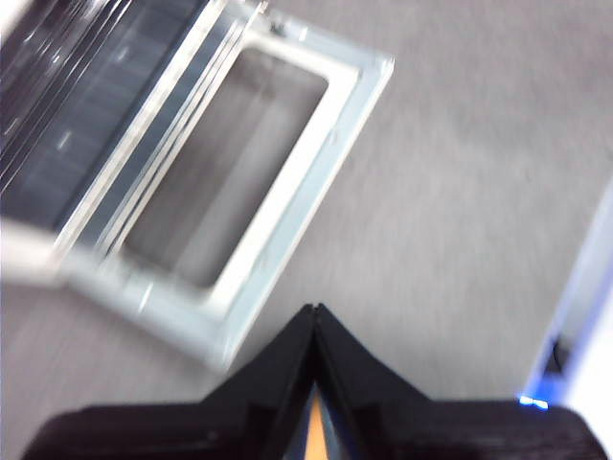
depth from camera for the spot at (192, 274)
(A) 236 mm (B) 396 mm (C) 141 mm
B
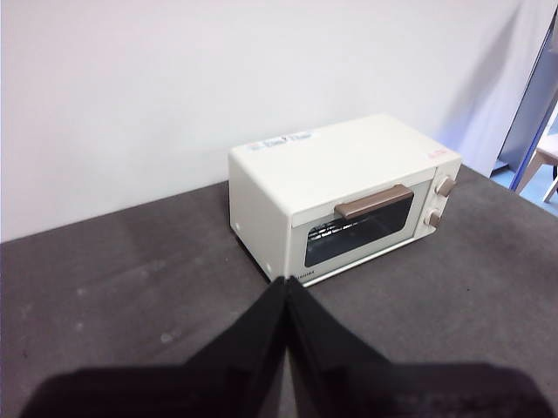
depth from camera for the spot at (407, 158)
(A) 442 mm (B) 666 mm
B
